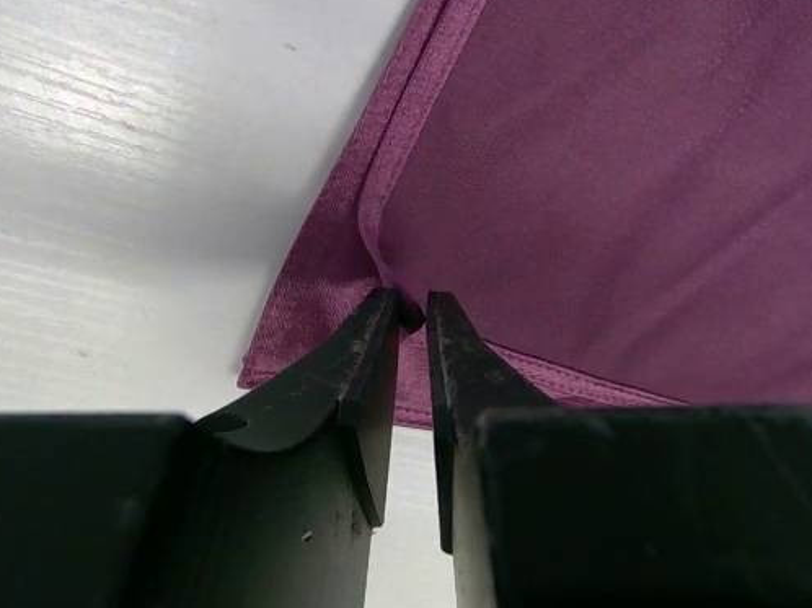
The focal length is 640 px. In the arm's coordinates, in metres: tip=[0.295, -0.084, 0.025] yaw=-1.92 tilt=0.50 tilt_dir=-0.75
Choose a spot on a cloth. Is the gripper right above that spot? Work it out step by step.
Cloth: pixel (654, 132)
Spot straight below the gripper: (400, 269)
Offset right in the image ≈ 0.066 m
Offset up in the image ≈ 0.032 m
Image right, in the arm's axes = (cos(yaw), sin(yaw)) = (cos(-1.92), sin(-1.92)) = (-0.342, -0.940)
Image up, in the arm's axes = (-sin(yaw), cos(yaw)) = (0.940, -0.342)
Move = offset right × image right + offset up × image up = 0.066 × (-0.342, -0.940) + 0.032 × (0.940, -0.342) = (0.008, -0.073) m
Target = tip + move = (0.295, -0.084) + (0.008, -0.073) = (0.303, -0.157) m
Distance to move = √(0.008² + (-0.073)²) = 0.073 m
Lined up (within 0.02 m)? 0.073 ≥ 0.02, so no
